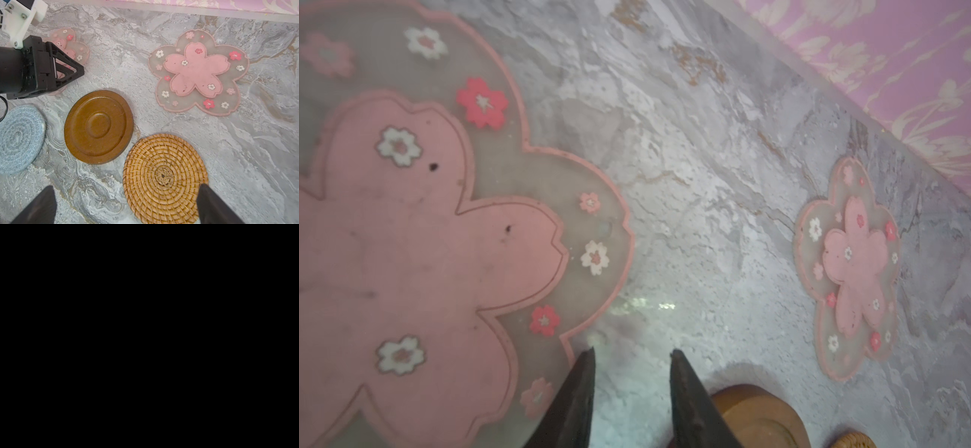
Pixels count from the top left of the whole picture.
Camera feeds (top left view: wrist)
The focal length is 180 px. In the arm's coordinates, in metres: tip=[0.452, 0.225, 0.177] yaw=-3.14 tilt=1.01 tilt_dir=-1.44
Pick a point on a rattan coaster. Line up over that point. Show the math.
Rattan coaster: at (165, 182)
Spot straight below the gripper: (148, 201)
Error right in the picture ~ 0.023 m
Error up in the picture ~ 0.020 m
Picture right, in the arm's axes = (cos(yaw), sin(yaw)) = (cos(-3.14), sin(-3.14)) = (-1.000, -0.002)
Picture up, in the arm's axes = (-sin(yaw), cos(yaw)) = (0.002, -1.000)
Move = error right * picture right + error up * picture up = 0.023 * (-1.000, -0.002) + 0.020 * (0.002, -1.000) = (-0.023, -0.020) m
New position = tip + move = (0.452, 0.225) + (-0.023, -0.020) = (0.429, 0.205) m
Length of the move = sqrt((-0.023)**2 + (-0.020)**2) = 0.030 m
Lined up before the move (within 0.02 m)? 0.030 >= 0.02, so no
